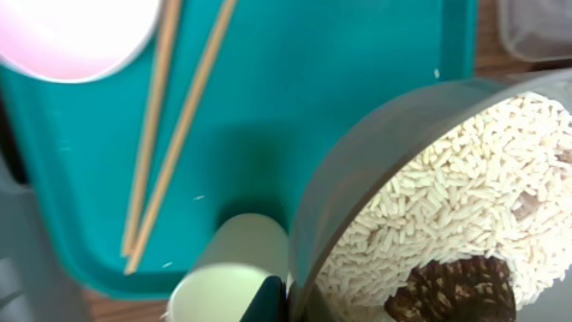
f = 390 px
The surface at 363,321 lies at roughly 13.6 centimetres from the camera.
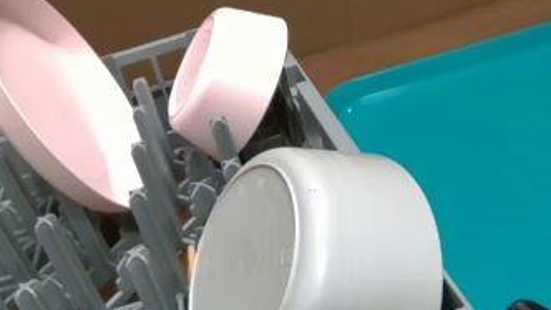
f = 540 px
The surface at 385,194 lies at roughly 19.7 centimetres from the camera.
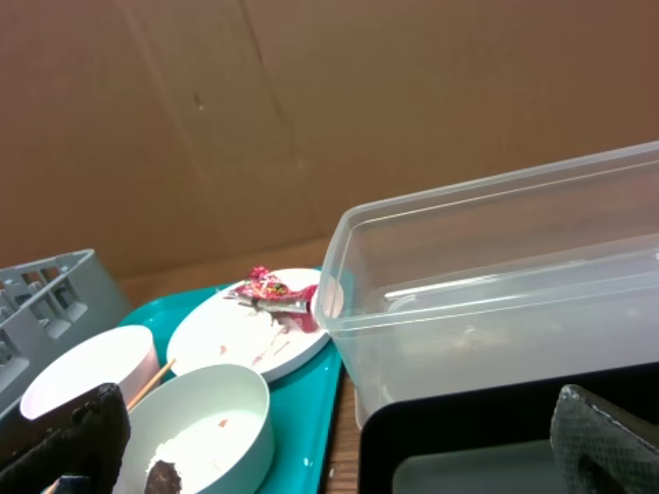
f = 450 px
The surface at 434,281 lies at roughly 44.2 centimetres from the camera.
